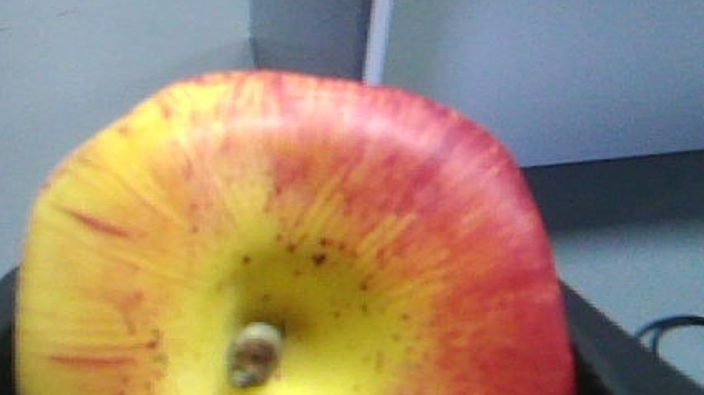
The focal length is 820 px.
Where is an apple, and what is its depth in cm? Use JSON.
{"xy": [293, 329], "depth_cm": 9.7}
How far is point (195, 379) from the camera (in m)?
0.091
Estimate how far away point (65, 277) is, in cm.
9.1
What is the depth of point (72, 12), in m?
1.886
